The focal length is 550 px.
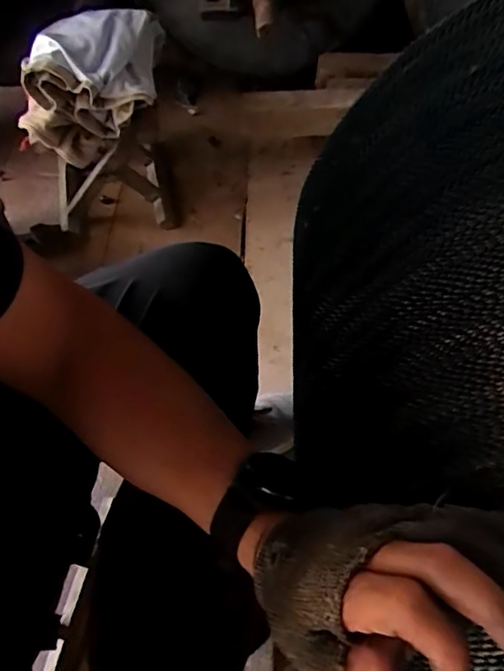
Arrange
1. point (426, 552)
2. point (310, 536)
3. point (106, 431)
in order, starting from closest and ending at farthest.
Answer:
point (426, 552) < point (310, 536) < point (106, 431)

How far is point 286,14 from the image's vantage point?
3.913 ft

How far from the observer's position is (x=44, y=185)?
135.6 centimetres

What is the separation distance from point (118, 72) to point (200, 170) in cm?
42.5

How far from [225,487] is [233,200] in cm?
102.5

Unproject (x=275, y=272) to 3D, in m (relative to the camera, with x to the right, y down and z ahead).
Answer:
(0.050, -0.134, 1.174)

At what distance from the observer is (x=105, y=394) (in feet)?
1.223

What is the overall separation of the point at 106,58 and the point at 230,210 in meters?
0.428

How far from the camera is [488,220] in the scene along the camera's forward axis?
35.9 cm

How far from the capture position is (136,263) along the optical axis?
546 mm

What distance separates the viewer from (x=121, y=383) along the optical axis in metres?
0.375

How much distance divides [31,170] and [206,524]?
1.228m

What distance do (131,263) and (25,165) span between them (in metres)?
0.963

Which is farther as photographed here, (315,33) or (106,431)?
(315,33)

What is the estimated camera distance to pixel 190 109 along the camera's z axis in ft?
4.716

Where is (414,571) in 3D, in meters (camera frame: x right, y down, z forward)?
(0.071, 0.104, 0.241)

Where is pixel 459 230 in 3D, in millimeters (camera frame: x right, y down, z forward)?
(141, -71, 372)

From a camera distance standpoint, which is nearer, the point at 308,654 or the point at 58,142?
the point at 308,654

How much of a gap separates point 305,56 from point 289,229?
1.509ft

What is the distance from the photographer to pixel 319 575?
0.269 m

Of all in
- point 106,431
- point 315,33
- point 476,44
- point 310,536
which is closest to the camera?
point 310,536

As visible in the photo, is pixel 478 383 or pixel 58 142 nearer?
pixel 478 383

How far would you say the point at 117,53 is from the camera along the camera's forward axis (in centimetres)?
93.4
